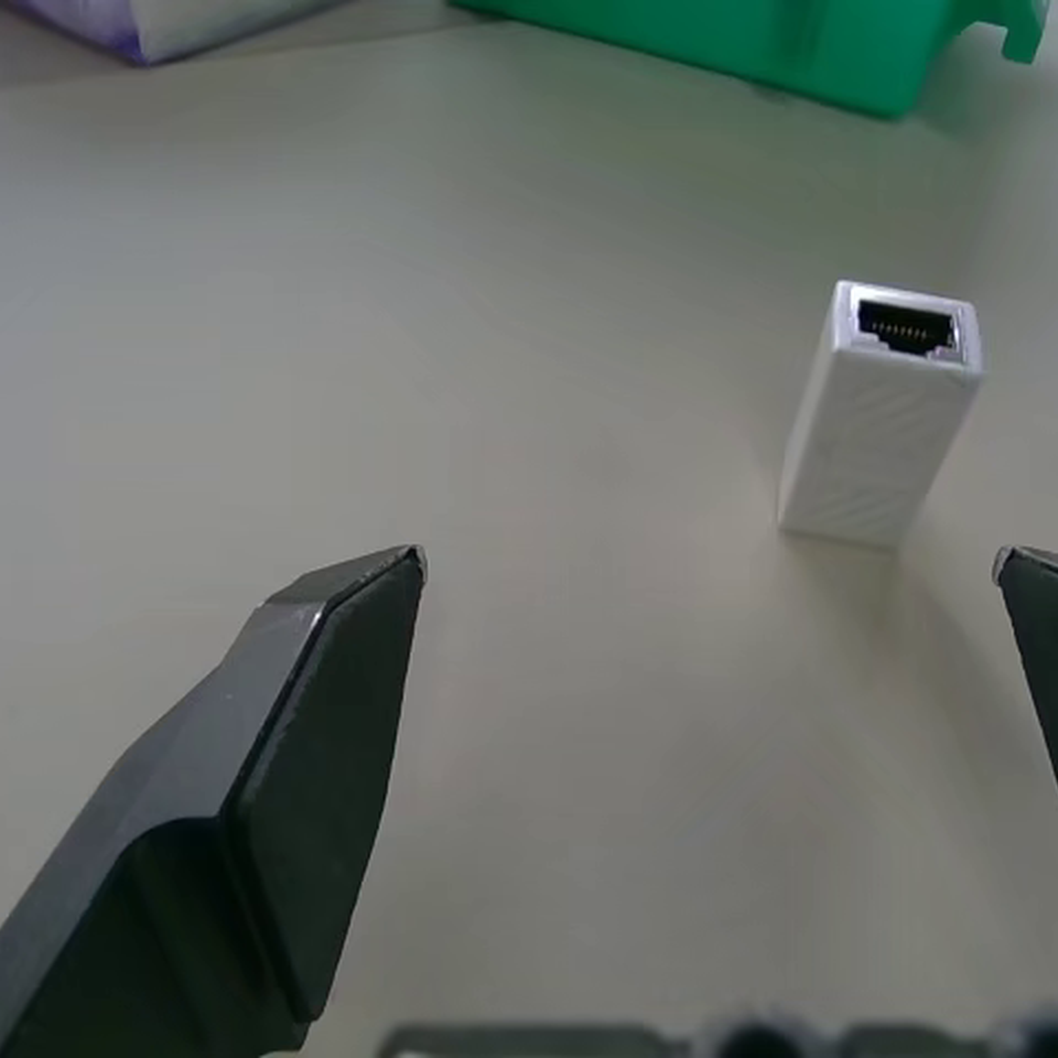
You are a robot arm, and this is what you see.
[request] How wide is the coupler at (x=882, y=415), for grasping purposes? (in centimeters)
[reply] Around 2.1 centimeters across.
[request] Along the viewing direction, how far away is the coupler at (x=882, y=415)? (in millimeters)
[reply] 121 millimeters, roughly.
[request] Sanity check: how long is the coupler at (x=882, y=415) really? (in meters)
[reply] 0.039 meters.
